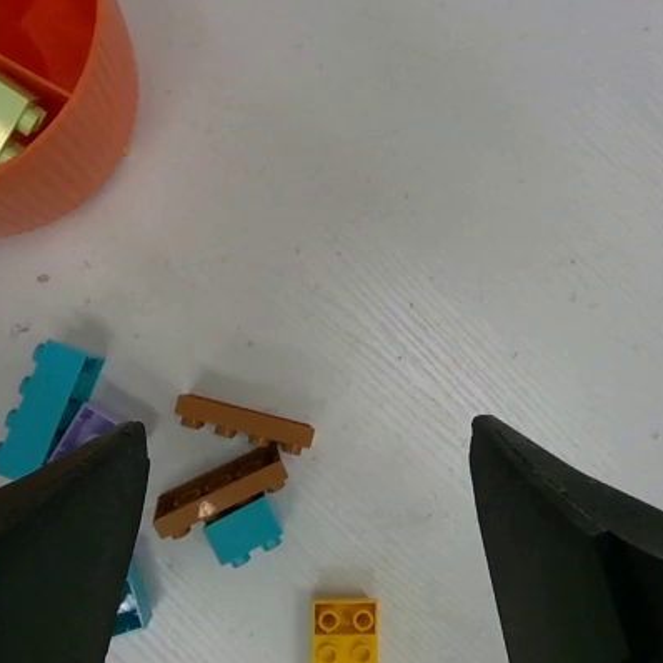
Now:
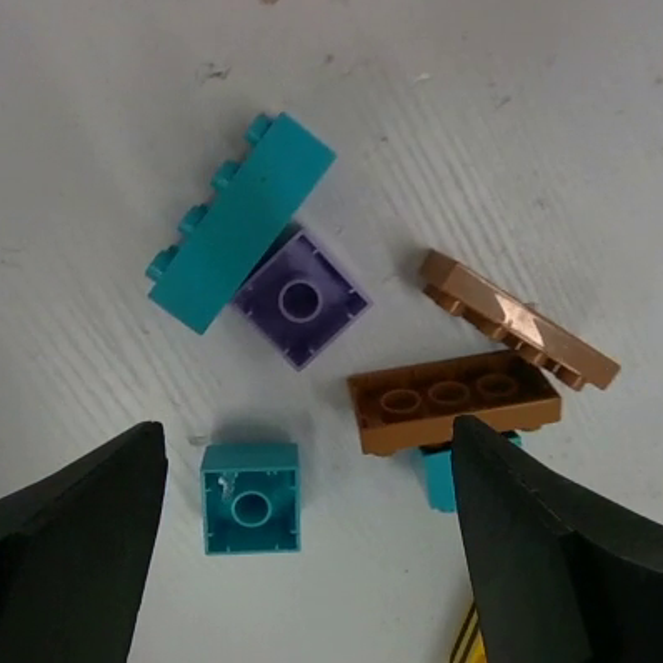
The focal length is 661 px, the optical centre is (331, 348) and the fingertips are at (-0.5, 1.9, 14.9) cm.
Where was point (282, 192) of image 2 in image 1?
[58, 383]
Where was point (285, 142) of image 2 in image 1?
[53, 355]
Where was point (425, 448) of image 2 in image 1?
[206, 520]
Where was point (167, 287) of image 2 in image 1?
[3, 462]
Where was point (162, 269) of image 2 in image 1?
out of view
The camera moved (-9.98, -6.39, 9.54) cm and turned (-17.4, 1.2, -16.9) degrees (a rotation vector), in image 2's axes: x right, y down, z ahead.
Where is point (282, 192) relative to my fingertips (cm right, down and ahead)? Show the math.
In image 1: (58, 383)
Lens distortion: small
Corrected for the turn = (58, 383) rotated by (17.4, -1.2, 16.9) degrees = (60, 91)
Parallax in x = 60 − 282 = -222 px
Pixels from centre = 60 − 331 = -271 px
Depth = (focal length × move right − pixels from centre × move ahead) / parallax = (661 × (-9.98) − (-271) × 9.54) / (-222) = (-6596.78 − (-2585.34)) / (-222) = -4011.44 / (-222) = 18.1 cm
Right of the camera = (x − centre x) × depth / focal length = (282 − 331) × 18.1 / 661 = -1.3 cm
Down from the camera = (y − centre y) × depth / focal length = (192 − 348) × 18.1 / 661 = -4.3 cm
Offset = (right, down, depth) − fingertips = (-1.3, -4.3, 18.1) − (-0.5, 1.9, 14.9) = (-0.8, -6.2, 3.2) cm
Would the fingertips close on that exact spot? no
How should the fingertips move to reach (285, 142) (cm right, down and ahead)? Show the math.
In image 1: (53, 355)
Lens distortion: small
Corrected for the turn = (53, 355) rotated by (17.4, -1.2, 16.9) degrees = (60, 59)
Parallax in x = 60 − 285 = -225 px
Pixels from centre = 60 − 331 = -271 px
Depth = (focal length × move right − pixels from centre × move ahead) / parallax = (661 × (-9.98) − (-271) × 9.54) / (-225) = (-6596.78 − (-2585.34)) / (-225) = -4011.44 / (-225) = 17.8 cm
Right of the camera = (x − centre x) × depth / focal length = (285 − 331) × 17.8 / 661 = -1.2 cm
Down from the camera = (y − centre y) × depth / focal length = (142 − 348) × 17.8 / 661 = -5.5 cm
Offset = (right, down, depth) − fingertips = (-1.2, -5.5, 17.8) − (-0.5, 1.9, 14.9) = (-0.7, -7.4, 2.9) cm
Would the fingertips close on that exact spot? no
